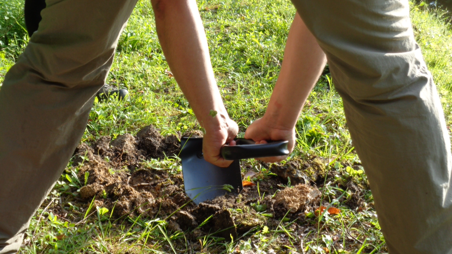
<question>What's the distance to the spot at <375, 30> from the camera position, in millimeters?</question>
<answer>830 mm.</answer>
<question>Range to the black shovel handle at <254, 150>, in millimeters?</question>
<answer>1124 mm.</answer>
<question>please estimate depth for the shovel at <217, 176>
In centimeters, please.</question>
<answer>131.4 cm.</answer>
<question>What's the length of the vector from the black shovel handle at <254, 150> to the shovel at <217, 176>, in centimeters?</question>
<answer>21.8 cm.</answer>
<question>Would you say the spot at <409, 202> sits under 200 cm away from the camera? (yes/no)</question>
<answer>Yes.</answer>
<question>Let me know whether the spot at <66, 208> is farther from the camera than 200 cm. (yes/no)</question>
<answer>No.</answer>
